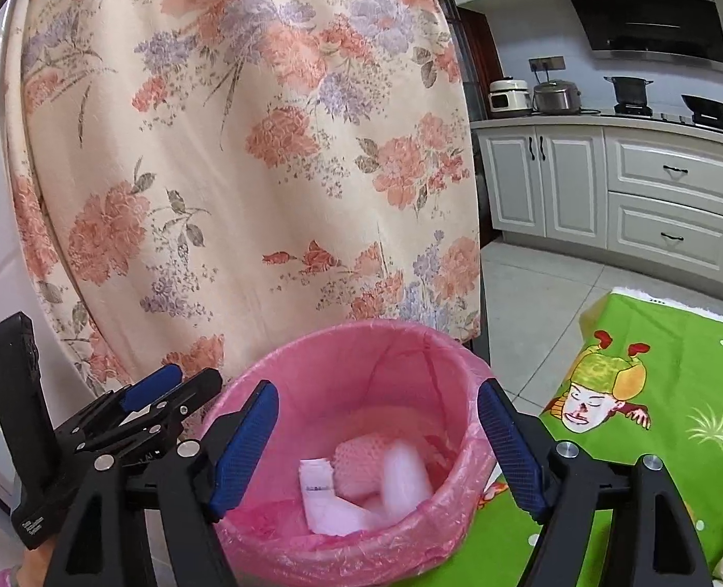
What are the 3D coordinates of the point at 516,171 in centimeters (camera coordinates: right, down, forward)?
(85.4, -69.2, 154.1)

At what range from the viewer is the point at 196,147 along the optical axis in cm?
30.0

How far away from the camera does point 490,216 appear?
196.5 centimetres

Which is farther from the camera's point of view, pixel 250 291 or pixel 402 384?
pixel 250 291

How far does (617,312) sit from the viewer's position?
0.304 metres

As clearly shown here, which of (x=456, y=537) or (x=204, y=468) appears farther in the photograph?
(x=456, y=537)

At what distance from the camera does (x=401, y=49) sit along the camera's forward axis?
1.298 ft

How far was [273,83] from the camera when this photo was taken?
292 millimetres

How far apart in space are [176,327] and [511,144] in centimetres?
176.6

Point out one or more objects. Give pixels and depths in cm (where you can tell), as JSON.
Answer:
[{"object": "white paper slip", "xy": [316, 485], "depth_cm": 31.5}, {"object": "pink liner", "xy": [272, 371], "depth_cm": 32.0}, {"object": "floral cloth", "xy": [246, 169], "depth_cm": 33.9}, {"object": "green cartoon tablecloth", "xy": [677, 376]}]

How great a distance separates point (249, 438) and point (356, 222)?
13.10 inches

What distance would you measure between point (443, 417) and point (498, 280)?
4.712ft

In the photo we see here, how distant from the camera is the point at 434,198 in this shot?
0.508 meters

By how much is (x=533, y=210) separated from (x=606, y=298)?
1.467 meters

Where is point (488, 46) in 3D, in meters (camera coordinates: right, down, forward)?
(0.850, -1.736, 1.601)

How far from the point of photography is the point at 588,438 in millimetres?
198

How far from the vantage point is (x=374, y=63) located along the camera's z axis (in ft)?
1.245

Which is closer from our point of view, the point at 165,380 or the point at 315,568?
the point at 315,568
